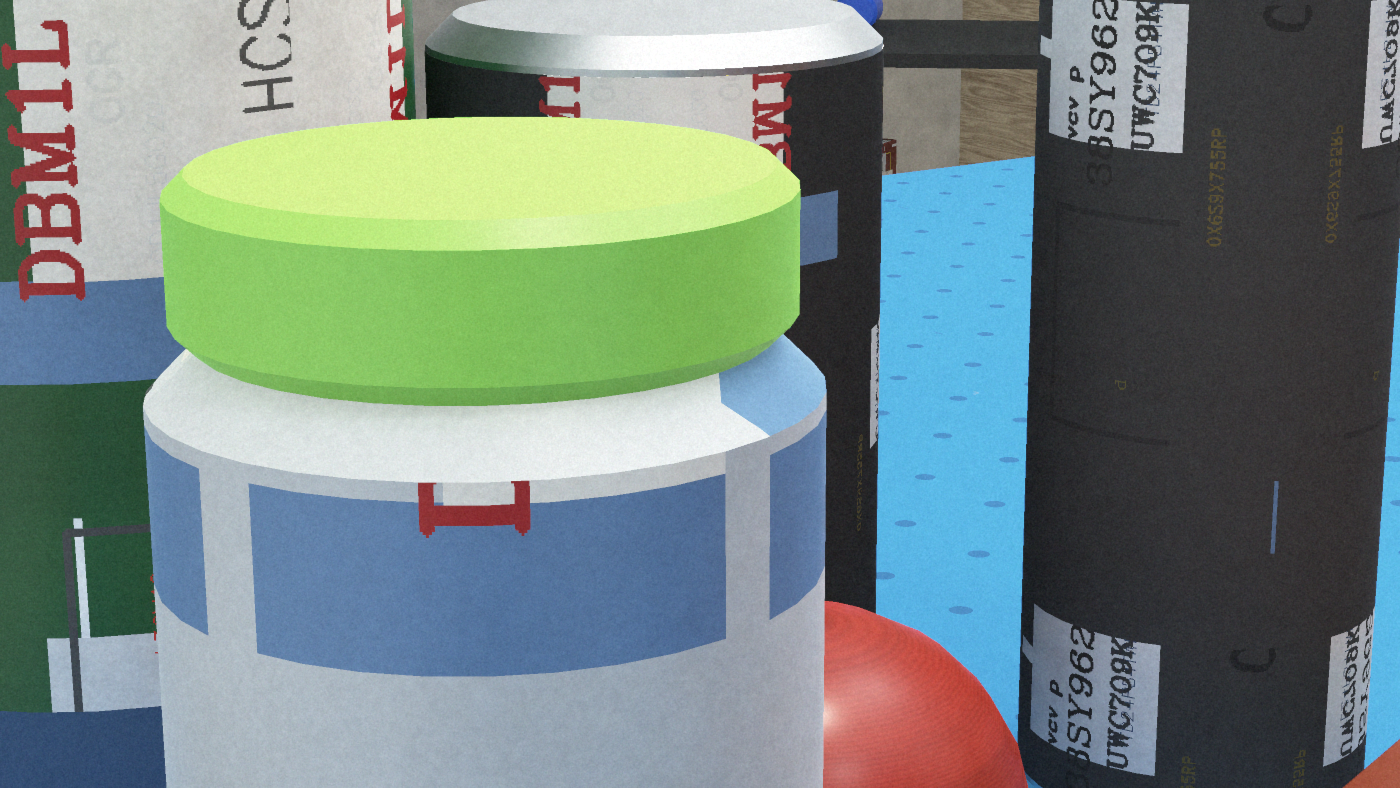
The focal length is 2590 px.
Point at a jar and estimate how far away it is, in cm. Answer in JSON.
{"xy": [487, 462], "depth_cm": 20.3}
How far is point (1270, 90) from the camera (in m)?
0.351
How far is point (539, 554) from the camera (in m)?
0.204
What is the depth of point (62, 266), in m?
0.317
